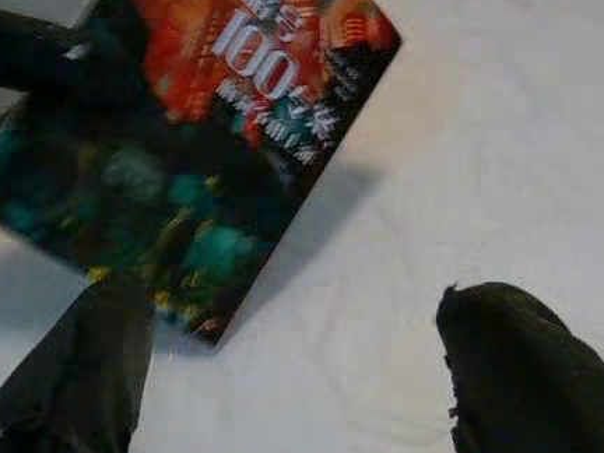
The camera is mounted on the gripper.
Seen from the camera, which is farther off, the spot at pixel 484,9 or the spot at pixel 311,248?
Answer:
the spot at pixel 484,9
Looking at this photo, is the spot at pixel 385,32 or the spot at pixel 301,424 farther from where the picture was taken?
Answer:
the spot at pixel 385,32
Say the depth of the spot at pixel 502,337. (Unit: mm)
Answer:
approx. 84 millimetres
